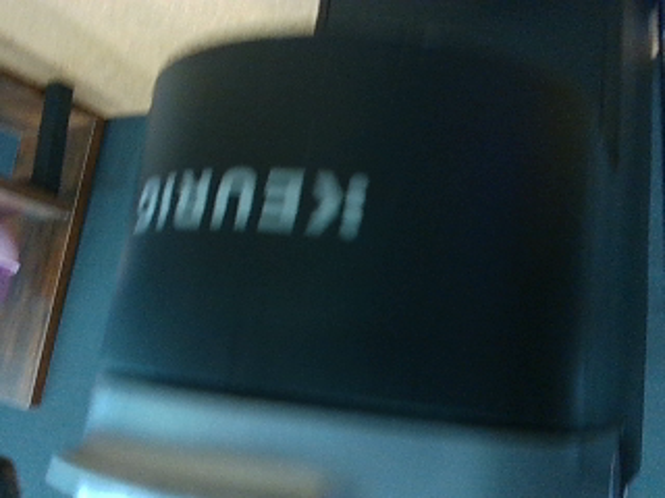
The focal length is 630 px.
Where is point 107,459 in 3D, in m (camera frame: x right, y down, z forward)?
(-0.042, 0.038, 0.114)

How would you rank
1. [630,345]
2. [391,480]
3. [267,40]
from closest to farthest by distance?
[391,480] < [267,40] < [630,345]

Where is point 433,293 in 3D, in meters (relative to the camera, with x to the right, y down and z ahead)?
(0.016, 0.008, 0.114)

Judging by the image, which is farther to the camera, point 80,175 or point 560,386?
point 80,175

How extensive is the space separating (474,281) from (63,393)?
66.5 cm

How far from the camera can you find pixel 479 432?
0.113m

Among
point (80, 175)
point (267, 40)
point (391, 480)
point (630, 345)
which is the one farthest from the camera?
point (80, 175)

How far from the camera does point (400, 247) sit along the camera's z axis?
0.114 m

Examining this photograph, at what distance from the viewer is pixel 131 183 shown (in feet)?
2.350

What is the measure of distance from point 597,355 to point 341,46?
0.092m

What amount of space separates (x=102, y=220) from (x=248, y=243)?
2.154 feet

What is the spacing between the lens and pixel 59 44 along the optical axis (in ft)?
1.934

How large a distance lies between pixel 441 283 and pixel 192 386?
4.8cm

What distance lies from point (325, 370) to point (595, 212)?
79mm

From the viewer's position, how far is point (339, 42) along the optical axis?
0.407 ft

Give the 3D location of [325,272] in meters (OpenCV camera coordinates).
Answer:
(-0.003, 0.004, 0.113)

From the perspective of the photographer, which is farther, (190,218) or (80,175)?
(80,175)

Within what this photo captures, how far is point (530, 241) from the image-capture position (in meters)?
0.125

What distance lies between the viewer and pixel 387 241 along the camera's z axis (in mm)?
114

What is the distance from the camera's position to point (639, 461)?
0.262m

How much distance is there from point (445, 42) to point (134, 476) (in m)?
0.098

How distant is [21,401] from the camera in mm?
697
